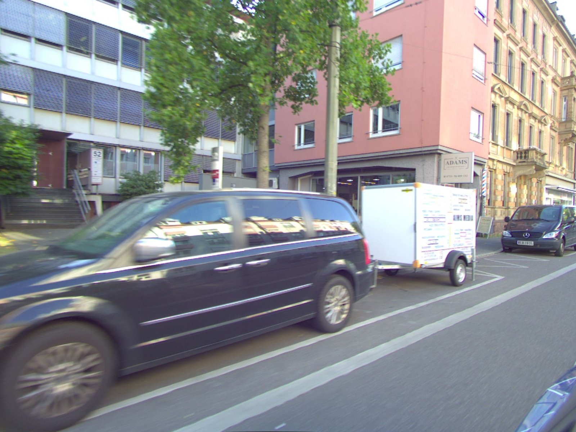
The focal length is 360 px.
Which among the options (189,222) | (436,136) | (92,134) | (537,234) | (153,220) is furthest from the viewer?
(92,134)

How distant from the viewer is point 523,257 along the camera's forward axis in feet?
39.8

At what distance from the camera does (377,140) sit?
18022 mm

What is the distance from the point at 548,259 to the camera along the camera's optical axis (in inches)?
463

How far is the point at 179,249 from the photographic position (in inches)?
125

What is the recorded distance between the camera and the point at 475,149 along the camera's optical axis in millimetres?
15281

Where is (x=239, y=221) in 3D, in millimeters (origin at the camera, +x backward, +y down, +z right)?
(-3594, 51, -497)

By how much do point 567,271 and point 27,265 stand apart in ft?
37.4

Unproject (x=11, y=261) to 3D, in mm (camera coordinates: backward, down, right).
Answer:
(-2925, 367, -2343)

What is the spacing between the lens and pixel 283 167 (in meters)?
23.5

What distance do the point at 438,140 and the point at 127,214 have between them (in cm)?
1614

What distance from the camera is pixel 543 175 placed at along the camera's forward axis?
27.7 meters

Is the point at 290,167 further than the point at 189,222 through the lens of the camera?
Yes

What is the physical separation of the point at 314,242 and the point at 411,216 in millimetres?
3494

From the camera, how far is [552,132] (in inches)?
1147

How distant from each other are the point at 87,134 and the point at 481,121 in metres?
21.6

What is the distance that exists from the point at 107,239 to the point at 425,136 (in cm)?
1571

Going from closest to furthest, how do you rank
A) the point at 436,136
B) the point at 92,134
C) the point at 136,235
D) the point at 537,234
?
the point at 136,235
the point at 537,234
the point at 436,136
the point at 92,134

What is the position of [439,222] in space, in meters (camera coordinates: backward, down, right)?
(-7.39, 0.12, 3.06)

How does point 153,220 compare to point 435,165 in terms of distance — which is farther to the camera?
point 435,165

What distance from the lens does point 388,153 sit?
17.6 m

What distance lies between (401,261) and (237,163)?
21.4 metres

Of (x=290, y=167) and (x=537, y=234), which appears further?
(x=290, y=167)
